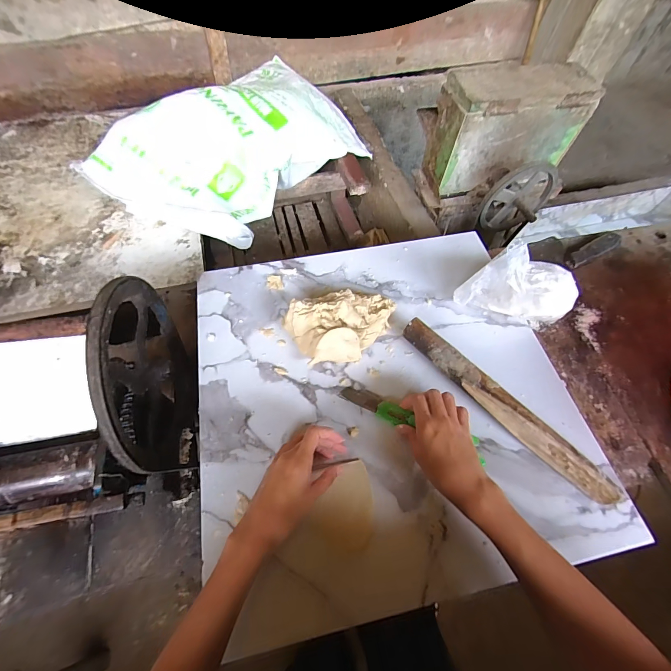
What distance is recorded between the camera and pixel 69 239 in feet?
2.815

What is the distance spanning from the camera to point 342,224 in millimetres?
1079

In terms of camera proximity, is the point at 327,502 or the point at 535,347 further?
the point at 535,347

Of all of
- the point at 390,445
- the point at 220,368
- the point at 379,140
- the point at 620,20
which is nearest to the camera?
the point at 390,445

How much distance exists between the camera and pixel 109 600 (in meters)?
1.107

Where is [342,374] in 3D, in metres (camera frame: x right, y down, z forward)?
(0.010, 0.055, 0.477)

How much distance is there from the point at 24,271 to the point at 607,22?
2.051 meters

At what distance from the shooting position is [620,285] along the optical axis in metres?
0.595

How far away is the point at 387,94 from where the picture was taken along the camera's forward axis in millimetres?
1369

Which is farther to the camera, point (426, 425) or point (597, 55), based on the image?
point (597, 55)

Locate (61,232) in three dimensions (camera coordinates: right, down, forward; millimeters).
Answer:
(-699, -262, 867)

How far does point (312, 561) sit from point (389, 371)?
0.806 ft

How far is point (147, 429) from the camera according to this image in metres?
0.450

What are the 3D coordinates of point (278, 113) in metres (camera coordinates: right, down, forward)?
(-0.141, -0.547, 0.838)

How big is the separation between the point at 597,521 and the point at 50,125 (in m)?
1.625

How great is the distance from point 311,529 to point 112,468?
24.3 cm

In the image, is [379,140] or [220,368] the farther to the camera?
[379,140]

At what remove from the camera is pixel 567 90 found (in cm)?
76.0

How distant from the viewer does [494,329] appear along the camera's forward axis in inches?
20.22

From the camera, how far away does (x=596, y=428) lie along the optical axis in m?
0.454

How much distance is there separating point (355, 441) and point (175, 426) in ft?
1.048

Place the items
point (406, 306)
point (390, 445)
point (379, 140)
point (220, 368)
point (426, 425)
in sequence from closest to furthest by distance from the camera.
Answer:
point (426, 425) → point (390, 445) → point (220, 368) → point (406, 306) → point (379, 140)

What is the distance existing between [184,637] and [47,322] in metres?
0.352
